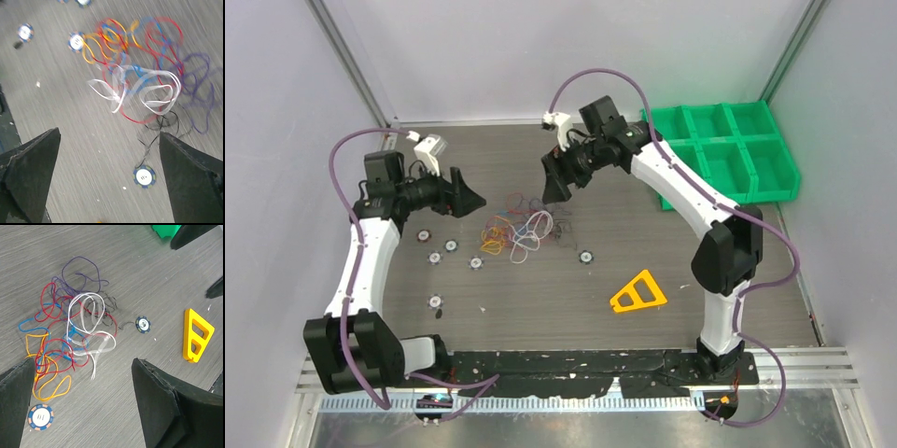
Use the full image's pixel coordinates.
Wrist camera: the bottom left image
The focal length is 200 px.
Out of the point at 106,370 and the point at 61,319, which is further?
the point at 106,370

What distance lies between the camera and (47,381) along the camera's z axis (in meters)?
0.329

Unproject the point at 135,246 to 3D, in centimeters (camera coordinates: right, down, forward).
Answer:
(5.6, -22.2, 50.1)

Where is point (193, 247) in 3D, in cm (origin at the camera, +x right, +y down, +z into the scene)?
(24.1, -26.6, 62.3)

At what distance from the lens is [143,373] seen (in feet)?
0.402

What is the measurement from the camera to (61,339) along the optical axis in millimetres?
358

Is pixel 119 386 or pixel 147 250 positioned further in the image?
pixel 147 250

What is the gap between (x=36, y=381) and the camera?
32.0 cm

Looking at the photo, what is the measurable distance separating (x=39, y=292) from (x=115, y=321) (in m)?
0.165

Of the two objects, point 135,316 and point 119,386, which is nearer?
point 119,386

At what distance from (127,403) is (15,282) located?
30.7cm

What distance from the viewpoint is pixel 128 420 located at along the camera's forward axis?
0.393 metres

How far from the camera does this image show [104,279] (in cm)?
43.4

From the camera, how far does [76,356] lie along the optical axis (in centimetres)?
36.6

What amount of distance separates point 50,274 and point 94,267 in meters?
0.100

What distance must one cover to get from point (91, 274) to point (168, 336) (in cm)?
23.1

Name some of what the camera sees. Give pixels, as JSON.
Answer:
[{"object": "cables", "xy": [71, 332]}]

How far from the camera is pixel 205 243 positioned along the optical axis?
661mm
